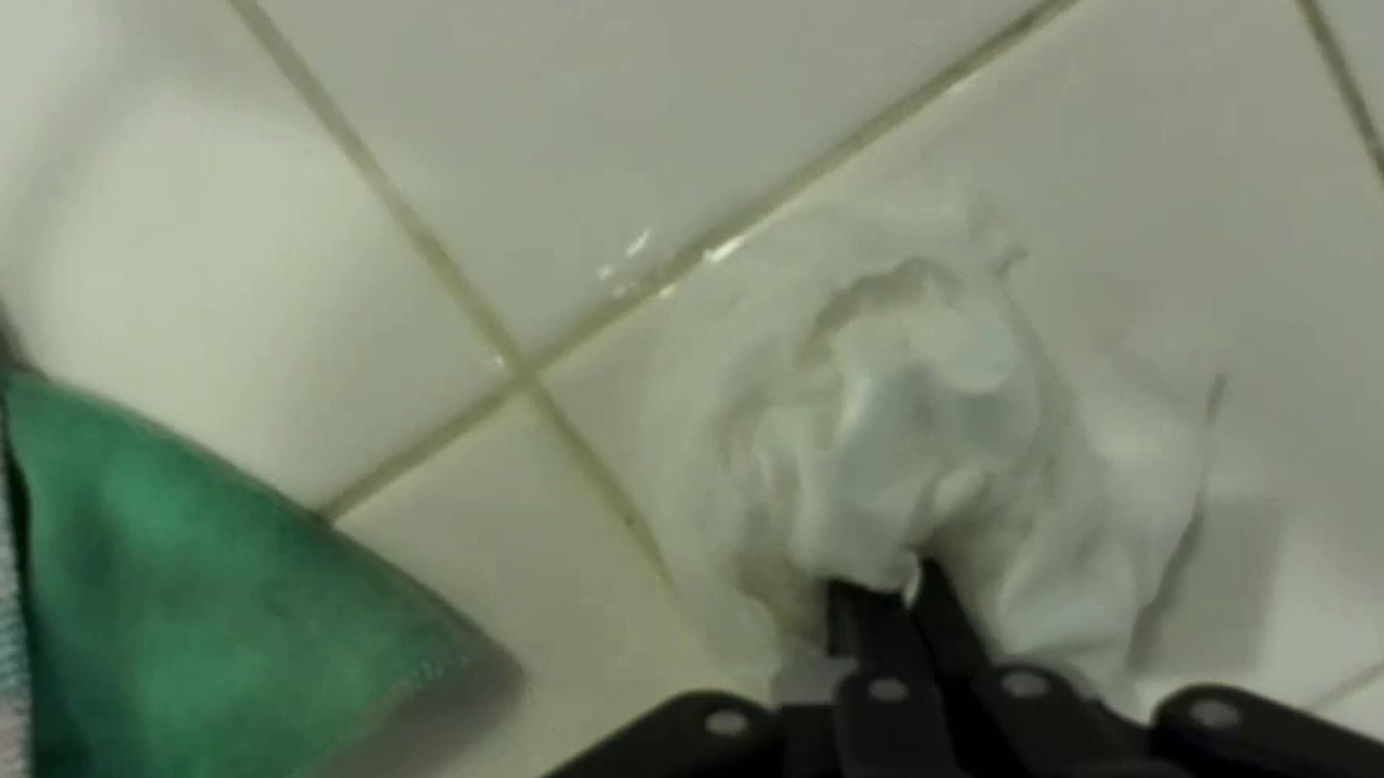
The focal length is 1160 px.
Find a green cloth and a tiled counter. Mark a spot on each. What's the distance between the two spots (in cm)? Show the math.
Green cloth: pixel (206, 634), depth ≈ 15.4 cm
Tiled counter: pixel (1346, 221), depth ≈ 15.6 cm
Gap across the image ≈ 16.1 cm
Depth gap = 15.6 − 15.4 = 0.2 cm
Distance = √(gap across the image² + depth gap²) = √(16.1² + 0.2²) = 16.1 cm
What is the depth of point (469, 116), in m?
0.152
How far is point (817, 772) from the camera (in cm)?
12.2
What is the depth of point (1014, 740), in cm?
11.7
